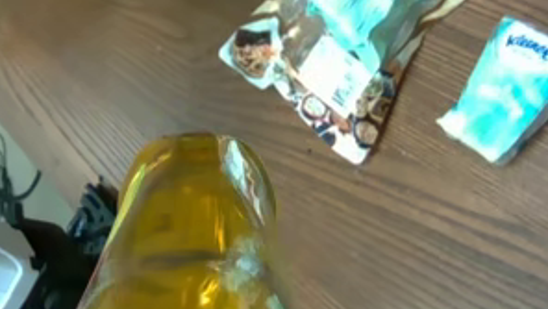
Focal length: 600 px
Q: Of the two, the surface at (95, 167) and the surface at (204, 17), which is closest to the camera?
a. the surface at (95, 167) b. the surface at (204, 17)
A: b
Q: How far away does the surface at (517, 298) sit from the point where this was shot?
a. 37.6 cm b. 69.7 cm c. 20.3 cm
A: a
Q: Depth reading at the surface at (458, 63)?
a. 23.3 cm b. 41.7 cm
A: b
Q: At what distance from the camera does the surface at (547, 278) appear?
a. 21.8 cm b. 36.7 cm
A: b
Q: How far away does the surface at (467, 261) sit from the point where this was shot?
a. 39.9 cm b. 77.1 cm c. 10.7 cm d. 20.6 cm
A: a
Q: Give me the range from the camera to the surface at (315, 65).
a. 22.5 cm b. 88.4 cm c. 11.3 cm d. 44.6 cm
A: d
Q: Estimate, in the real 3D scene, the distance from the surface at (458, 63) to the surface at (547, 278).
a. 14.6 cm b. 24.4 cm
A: a
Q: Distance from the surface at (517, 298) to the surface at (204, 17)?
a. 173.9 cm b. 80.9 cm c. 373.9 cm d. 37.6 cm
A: d
